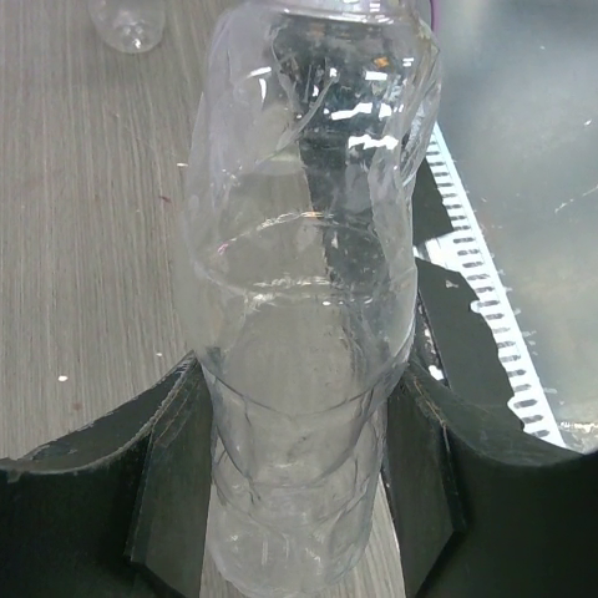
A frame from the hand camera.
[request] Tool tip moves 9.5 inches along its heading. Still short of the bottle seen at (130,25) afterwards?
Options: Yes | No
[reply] Yes
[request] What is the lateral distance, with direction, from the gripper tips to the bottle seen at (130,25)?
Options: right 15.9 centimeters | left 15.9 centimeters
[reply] left 15.9 centimeters
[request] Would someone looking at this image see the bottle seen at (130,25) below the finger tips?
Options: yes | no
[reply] no
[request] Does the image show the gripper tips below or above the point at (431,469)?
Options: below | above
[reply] above
